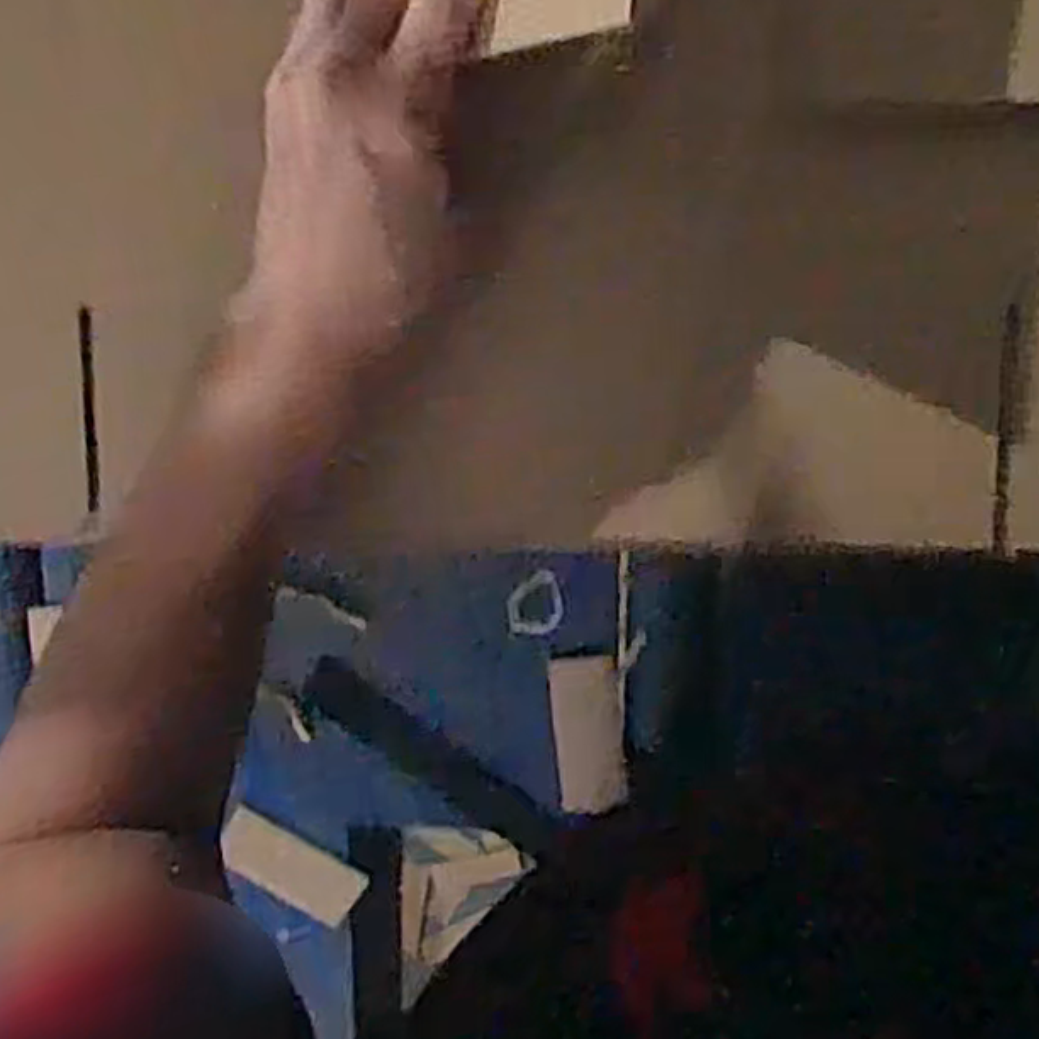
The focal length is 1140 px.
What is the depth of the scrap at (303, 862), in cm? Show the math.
Endpoints: (223, 831), (354, 905)
Physical size ≈ 8.3 cm
Apparent size = √((354 - 223)² + (905 - 831)²) = 150 px
Depth = focal length × physical size / apparent size = 1140 × 8.3 / 150 = 63.1 cm
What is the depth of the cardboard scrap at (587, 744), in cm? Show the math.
Endpoints: (581, 655), (596, 813)
Physical size ≈ 8.4 cm
Apparent size = √((596 - 581)² + (813 - 655)²) = 159 px
Depth = focal length × physical size / apparent size = 1140 × 8.4 / 159 = 60.2 cm
